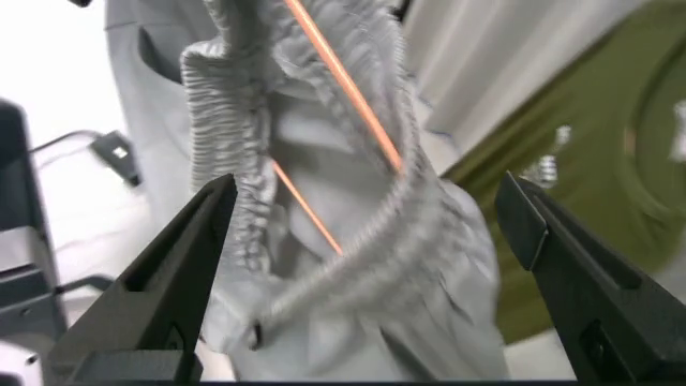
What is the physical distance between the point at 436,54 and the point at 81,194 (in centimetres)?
147.8

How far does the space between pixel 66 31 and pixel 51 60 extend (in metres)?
0.19

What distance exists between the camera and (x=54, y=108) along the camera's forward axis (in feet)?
4.14

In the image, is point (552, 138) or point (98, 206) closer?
point (552, 138)

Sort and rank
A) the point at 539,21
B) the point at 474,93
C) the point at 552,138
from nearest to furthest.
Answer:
the point at 552,138 → the point at 539,21 → the point at 474,93

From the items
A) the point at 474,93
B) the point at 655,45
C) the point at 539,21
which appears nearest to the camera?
the point at 655,45

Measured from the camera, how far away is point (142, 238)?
109.6cm

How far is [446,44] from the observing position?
1460mm

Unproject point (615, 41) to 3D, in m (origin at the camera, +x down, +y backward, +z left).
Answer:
(-0.199, -0.446, -0.360)

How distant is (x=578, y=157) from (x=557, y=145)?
0.06 m

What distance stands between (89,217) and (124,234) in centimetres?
12.7

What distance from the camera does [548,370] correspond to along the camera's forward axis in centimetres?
116.4

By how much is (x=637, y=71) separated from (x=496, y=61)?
969 millimetres

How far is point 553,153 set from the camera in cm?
48.3

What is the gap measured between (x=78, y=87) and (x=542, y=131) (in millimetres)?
1593

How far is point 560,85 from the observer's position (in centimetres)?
52.6

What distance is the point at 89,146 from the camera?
3.910 ft

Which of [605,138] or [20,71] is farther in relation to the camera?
[20,71]

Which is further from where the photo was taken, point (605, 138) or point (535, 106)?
point (535, 106)

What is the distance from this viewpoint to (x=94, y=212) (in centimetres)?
110.4

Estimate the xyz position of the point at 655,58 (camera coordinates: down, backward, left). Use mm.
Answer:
(-145, -368, -339)

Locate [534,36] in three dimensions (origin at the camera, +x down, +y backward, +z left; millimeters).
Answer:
(-506, -1109, -627)

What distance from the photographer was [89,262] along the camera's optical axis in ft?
3.36
